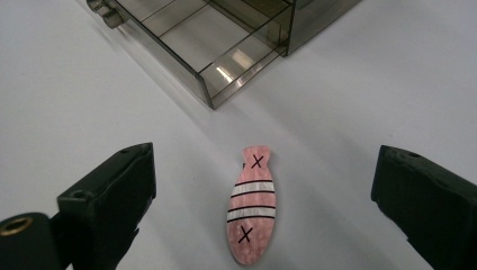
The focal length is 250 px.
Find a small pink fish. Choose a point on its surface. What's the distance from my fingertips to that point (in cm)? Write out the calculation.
Where the fingertips would meet: at (257, 149), depth ~ 11.2 cm
Small pink fish: at (251, 214), depth ~ 12.0 cm
Ahead = object depth - fingertip depth = 12.0 - 11.2 = 0.8 cm
Right of the fingertips ~ -0.2 cm
Down from the fingertips ~ 3.2 cm
Straight-line distance = sqrt(ahead**2 + right**2 + down**2) = sqrt(0.8**2 + (-0.2)**2 + 3.2**2) = 3.3 cm
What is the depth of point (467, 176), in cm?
12.4
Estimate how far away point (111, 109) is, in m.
0.157
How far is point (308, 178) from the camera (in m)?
0.128
